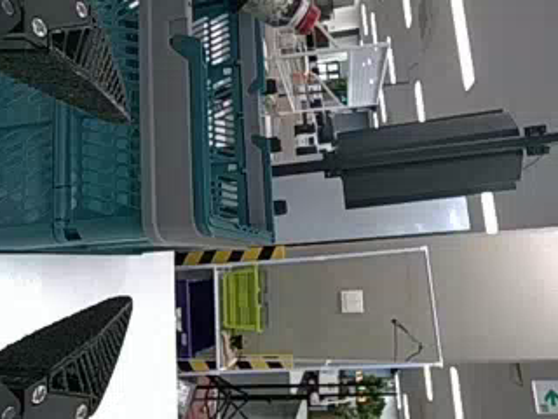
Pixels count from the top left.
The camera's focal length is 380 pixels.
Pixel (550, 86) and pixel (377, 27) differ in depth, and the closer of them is pixel (550, 86).
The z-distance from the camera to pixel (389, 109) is 7.3 m.
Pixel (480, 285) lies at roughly 2.1 m from the camera.
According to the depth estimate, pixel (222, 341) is 2.0 m from the camera.
